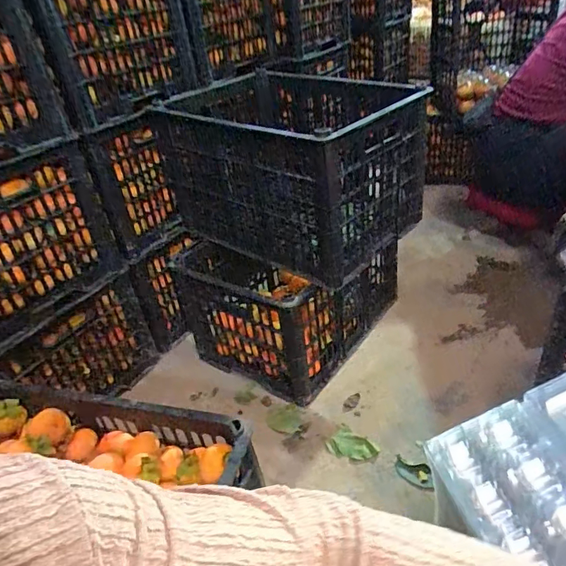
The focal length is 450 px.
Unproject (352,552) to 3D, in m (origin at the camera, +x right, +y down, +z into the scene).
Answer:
(0.044, 0.168, 0.273)

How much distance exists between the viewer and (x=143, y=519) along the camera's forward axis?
0.228m

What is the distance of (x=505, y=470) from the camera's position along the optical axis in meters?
0.526

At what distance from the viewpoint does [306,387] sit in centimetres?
101.9

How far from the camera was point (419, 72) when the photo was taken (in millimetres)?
2544

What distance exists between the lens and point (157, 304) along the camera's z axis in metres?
1.174

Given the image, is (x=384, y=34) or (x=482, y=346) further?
(x=384, y=34)

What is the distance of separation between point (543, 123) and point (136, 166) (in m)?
1.250

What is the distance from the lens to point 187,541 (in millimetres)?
233

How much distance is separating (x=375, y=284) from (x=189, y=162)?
22.34 inches

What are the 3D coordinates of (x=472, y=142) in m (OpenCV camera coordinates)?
(0.661, -0.488, 1.543)

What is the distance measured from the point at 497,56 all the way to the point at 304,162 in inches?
62.97

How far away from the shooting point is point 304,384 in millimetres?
1020

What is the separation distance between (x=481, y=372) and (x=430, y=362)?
0.121m

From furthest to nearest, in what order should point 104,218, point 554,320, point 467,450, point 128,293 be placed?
point 128,293, point 104,218, point 554,320, point 467,450

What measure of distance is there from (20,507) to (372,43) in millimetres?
2448

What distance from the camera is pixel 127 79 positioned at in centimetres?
94.2

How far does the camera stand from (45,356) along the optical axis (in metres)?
0.931

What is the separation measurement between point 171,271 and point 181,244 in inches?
3.03

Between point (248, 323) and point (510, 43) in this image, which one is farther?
point (510, 43)

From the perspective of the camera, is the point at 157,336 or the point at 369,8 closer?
the point at 157,336

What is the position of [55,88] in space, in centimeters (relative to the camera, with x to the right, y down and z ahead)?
(-39.0, -33.4, 82.7)

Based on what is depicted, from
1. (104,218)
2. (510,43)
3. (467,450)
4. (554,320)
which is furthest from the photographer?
(510,43)
